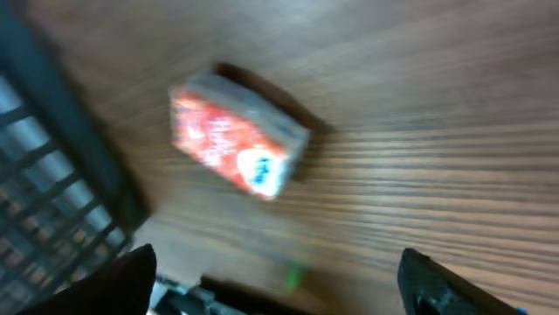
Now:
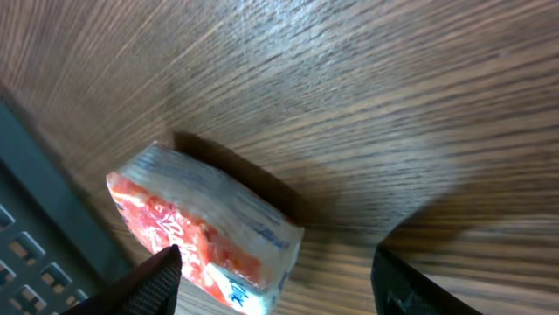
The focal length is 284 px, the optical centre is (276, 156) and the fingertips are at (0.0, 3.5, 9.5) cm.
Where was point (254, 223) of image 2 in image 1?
[279, 123]
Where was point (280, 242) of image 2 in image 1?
[295, 135]
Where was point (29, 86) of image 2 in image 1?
[68, 21]
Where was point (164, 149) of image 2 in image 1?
[212, 73]
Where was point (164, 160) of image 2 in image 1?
[213, 81]
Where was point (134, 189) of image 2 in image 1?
[195, 97]
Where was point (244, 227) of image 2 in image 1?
[273, 125]
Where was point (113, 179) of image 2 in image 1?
[175, 91]
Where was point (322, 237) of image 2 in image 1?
[318, 139]
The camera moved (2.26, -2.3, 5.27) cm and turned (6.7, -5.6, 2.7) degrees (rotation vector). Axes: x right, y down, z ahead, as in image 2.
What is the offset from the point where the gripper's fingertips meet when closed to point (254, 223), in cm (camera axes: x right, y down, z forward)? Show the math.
In image 1: (279, 123)
Lens distortion: small
Corrected for the turn = (279, 123) rotated by (-6.7, 5.6, -2.7) degrees = (306, 156)
Disparity in y = 156 - 223 = -67 px
Pixels from centre = 156 - 156 = 0 px
Depth = (focal length * move down - pixels from centre * move ahead) / disparity = (284 * (-2.3) - 0 * 5.27) / (-67) = (-653.2 - 0) / (-67) = -653.2 / (-67) = 9.7 cm
Right of the camera = (x - centre x) * depth / focal length = (254 - 276) * 9.7 / 284 = -0.8 cm
Down from the camera = (y - centre y) * depth / focal length = (223 - 156) * 9.7 / 284 = 2.3 cm
Offset = (right, down, depth) - fingertips = (-0.8, 2.3, 9.7) - (0.0, 3.5, 9.5) = (-0.8, -1.2, 0.2) cm
Between the fingers? maybe
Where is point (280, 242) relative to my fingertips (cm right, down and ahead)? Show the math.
In image 1: (295, 135)
Lens distortion: small
Corrected for the turn = (295, 135) rotated by (-6.7, 5.6, -2.7) degrees = (323, 167)
Disparity in y = 167 - 242 = -75 px
Pixels from centre = 167 - 156 = 11 px
Depth = (focal length * move down - pixels from centre * move ahead) / disparity = (284 * (-2.3) - 11 * 5.27) / (-75) = (-653.2 - 57.97) / (-75) = -711.17 / (-75) = 9.5 cm
Right of the camera = (x - centre x) * depth / focal length = (280 - 276) * 9.5 / 284 = 0.1 cm
Down from the camera = (y - centre y) * depth / focal length = (242 - 156) * 9.5 / 284 = 2.9 cm
Offset = (right, down, depth) - fingertips = (0.1, 2.9, 9.5) - (0.0, 3.5, 9.5) = (0.1, -0.6, 0.0) cm
Between the fingers? yes
